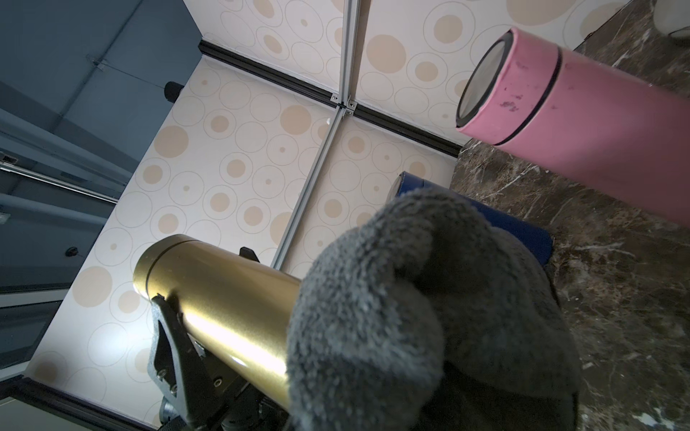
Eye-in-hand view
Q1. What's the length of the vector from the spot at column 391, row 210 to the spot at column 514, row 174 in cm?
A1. 50.8

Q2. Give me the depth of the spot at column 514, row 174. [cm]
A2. 46.0

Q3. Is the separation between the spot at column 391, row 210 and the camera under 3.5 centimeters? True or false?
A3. false

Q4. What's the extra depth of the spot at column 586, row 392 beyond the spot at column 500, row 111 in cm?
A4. 8.2

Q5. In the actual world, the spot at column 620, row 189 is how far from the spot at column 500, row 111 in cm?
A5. 10.6

